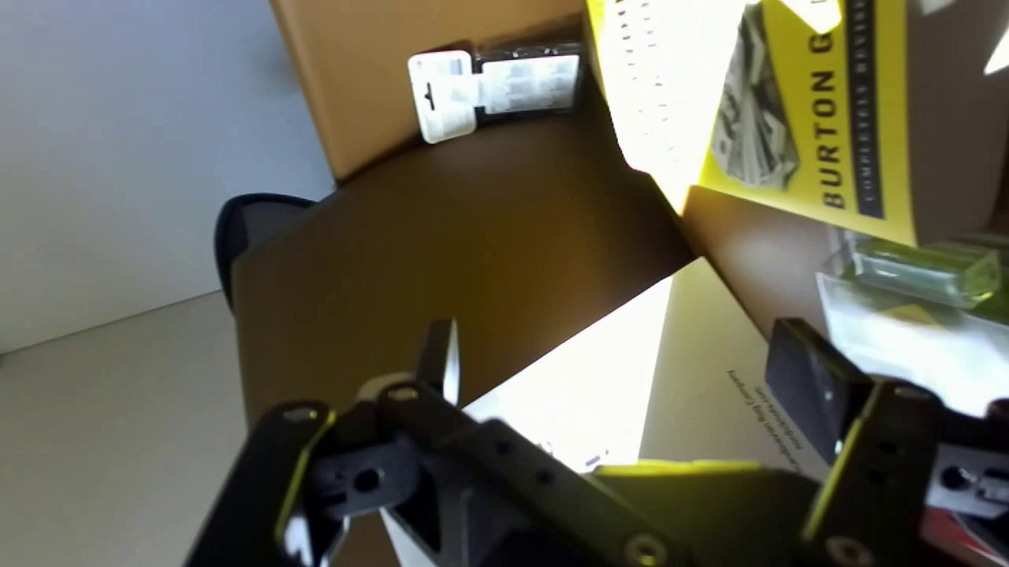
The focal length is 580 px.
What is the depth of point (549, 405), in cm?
42.2
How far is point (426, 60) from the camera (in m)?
0.543
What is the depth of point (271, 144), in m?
2.052
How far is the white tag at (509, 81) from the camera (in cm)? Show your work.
True size ≈ 16.9 cm
Opposite edges: (413, 101), (579, 68)
Apparent size = √((579 - 413)² + (101 - 68)²) = 169 px
Distance from the camera = focal length · true size / apparent size = 580 · 16.9 / 169 = 58.0 cm
